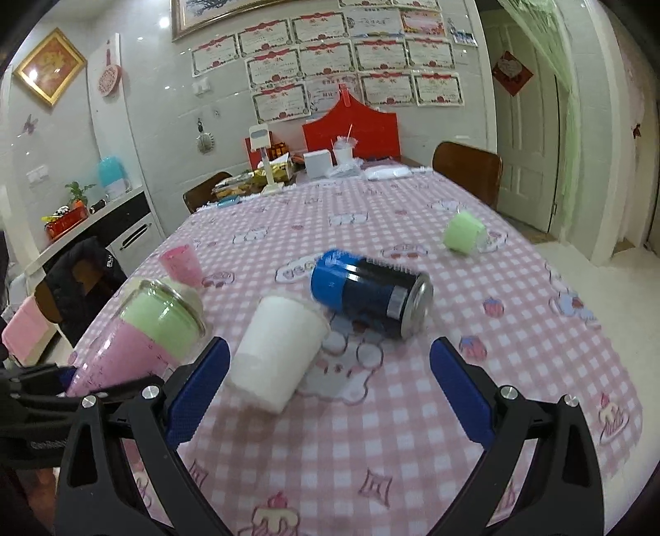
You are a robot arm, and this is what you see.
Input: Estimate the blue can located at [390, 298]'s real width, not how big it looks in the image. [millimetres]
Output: 59 millimetres
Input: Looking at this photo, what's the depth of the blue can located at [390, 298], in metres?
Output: 0.210 metres
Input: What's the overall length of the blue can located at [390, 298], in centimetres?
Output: 11.9 centimetres
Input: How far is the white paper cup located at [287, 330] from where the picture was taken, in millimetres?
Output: 194 millimetres
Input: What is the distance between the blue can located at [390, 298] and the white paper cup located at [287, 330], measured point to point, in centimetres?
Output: 8.9 centimetres
